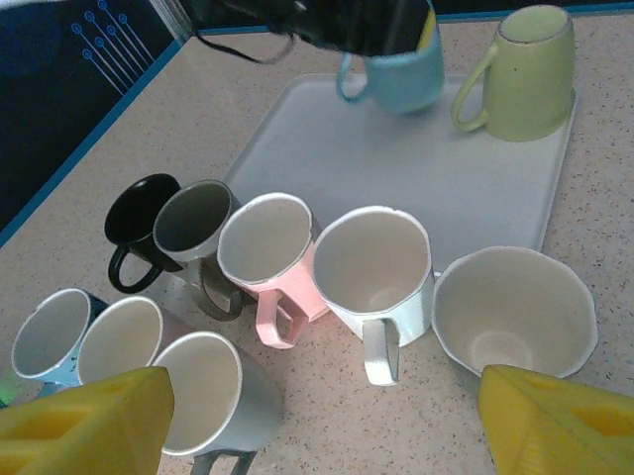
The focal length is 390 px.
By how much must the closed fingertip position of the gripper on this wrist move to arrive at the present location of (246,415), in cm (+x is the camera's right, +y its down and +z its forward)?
(-5.0, 8.1, 16.4)

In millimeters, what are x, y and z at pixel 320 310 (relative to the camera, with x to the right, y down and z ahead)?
(2, 61, 342)

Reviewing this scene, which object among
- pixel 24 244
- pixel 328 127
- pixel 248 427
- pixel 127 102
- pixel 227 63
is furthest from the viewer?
pixel 127 102

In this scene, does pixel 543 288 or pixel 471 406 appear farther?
pixel 471 406

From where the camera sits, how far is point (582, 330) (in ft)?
0.665

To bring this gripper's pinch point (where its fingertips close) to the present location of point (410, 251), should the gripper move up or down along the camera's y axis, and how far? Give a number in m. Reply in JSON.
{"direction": "up", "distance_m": 0.027}

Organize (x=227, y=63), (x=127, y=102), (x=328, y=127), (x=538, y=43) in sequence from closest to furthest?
(x=538, y=43), (x=328, y=127), (x=227, y=63), (x=127, y=102)

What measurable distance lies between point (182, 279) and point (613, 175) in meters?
0.458

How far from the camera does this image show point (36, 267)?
0.567 metres

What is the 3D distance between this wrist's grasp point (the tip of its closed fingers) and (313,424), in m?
0.260

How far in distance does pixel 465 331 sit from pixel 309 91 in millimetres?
416

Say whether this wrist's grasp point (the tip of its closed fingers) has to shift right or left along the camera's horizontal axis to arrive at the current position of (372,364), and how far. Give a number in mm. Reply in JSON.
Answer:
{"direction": "right", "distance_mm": 31}

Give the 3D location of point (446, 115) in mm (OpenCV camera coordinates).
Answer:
(151, -150, 457)

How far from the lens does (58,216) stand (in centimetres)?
62.3

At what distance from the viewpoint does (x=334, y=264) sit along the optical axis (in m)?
0.297

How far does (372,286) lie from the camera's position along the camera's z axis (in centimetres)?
35.5

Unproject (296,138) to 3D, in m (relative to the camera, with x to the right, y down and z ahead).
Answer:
(-0.030, -0.140, 0.525)

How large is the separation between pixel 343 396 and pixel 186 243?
0.663ft

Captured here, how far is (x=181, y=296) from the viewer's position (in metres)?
0.447

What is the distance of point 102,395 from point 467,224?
1.162 ft

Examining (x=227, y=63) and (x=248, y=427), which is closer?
(x=248, y=427)

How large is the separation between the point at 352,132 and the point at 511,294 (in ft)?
1.009

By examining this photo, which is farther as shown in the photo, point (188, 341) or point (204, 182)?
point (204, 182)

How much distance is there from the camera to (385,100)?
0.407 m

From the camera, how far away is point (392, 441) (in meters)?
0.297

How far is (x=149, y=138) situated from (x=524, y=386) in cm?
70.2

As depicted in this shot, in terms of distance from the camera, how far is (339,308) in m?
0.248
